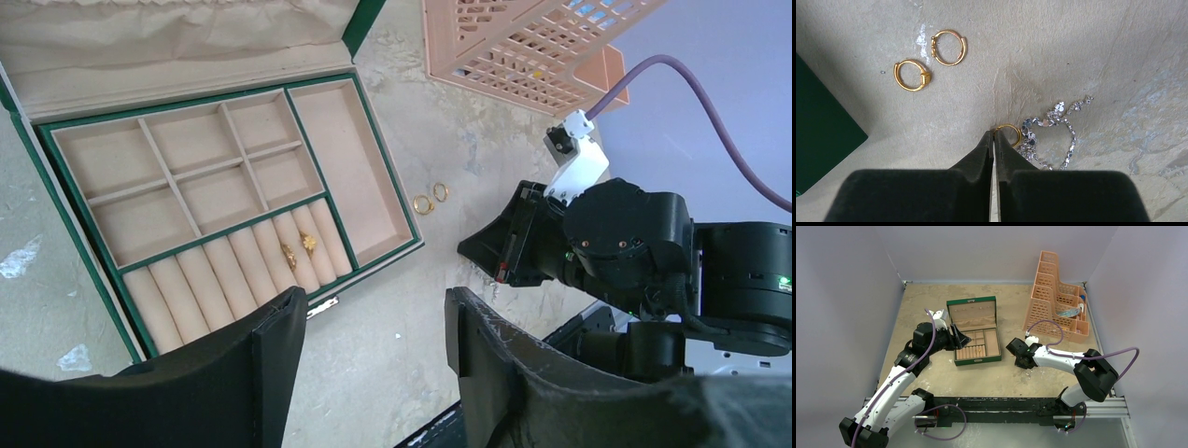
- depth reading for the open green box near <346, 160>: 34.5 cm
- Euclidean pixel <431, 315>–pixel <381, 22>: 32.6 cm
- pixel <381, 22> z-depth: 44.2 cm
